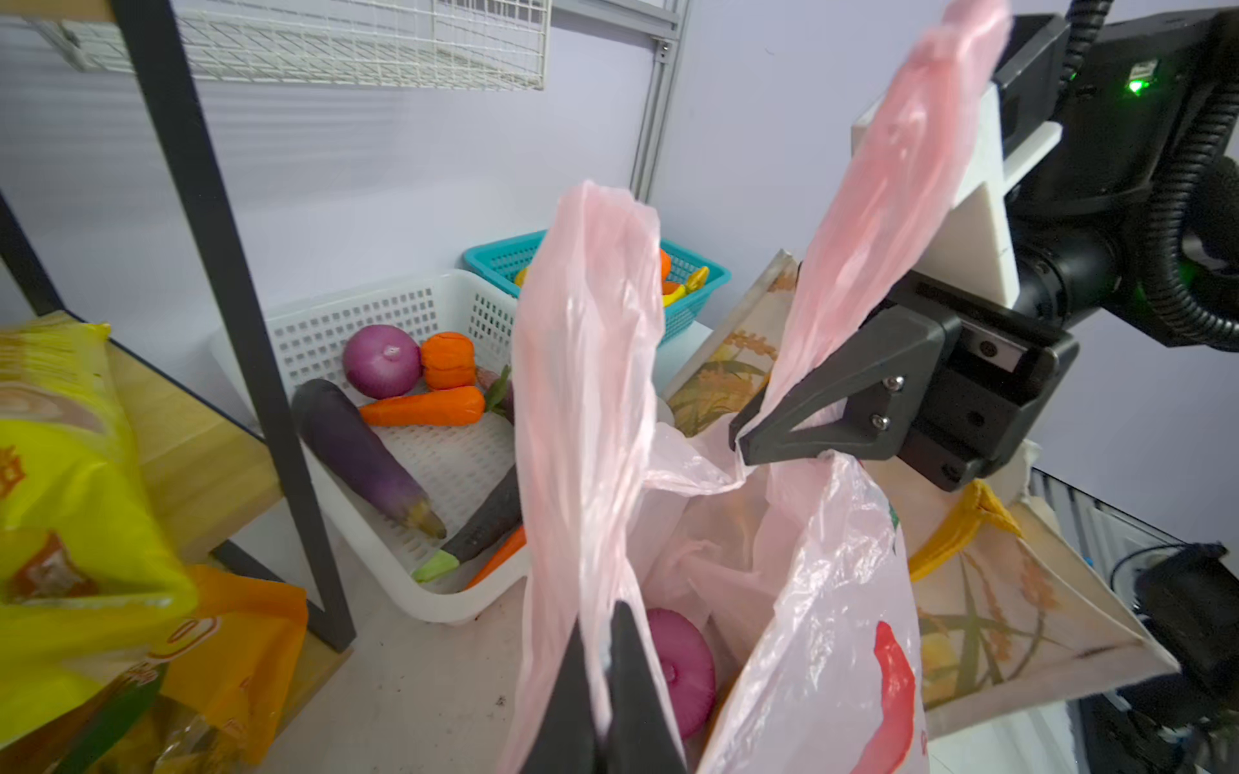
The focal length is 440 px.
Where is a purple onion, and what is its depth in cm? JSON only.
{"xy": [381, 350], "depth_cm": 43.9}
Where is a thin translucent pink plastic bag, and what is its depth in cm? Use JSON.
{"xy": [802, 589], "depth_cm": 15.7}
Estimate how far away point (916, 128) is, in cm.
8.1
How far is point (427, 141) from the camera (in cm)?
47.5
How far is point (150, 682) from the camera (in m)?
0.210
